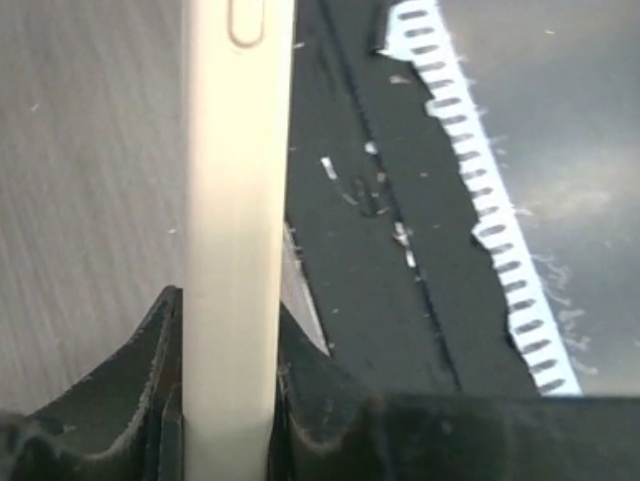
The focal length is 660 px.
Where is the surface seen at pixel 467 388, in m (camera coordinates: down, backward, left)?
(0.076, -0.351, -0.075)

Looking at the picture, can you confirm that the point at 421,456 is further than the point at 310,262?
No

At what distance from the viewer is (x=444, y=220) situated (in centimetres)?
36.4

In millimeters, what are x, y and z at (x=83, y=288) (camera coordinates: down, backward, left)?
(23, -304, 114)

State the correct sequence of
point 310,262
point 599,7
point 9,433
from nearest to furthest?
point 9,433
point 310,262
point 599,7

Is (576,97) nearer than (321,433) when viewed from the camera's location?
No

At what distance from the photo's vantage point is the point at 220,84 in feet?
0.237

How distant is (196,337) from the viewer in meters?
0.079

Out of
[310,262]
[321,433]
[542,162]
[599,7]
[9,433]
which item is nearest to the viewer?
[9,433]

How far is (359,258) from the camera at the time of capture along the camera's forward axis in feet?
1.142

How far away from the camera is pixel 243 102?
0.073 meters

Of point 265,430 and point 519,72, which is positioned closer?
point 265,430

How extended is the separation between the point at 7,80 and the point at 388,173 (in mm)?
204

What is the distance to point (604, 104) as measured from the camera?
1.346 feet

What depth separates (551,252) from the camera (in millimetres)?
381

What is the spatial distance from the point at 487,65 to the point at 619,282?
143 mm

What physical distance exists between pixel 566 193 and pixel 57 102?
285 millimetres

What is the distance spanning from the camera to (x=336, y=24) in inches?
14.43

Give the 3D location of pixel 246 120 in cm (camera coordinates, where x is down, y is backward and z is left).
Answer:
(-1.4, -7.4, 0.8)

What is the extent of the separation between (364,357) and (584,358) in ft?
0.411

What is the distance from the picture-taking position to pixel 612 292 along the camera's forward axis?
38.8 centimetres

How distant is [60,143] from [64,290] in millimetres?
73
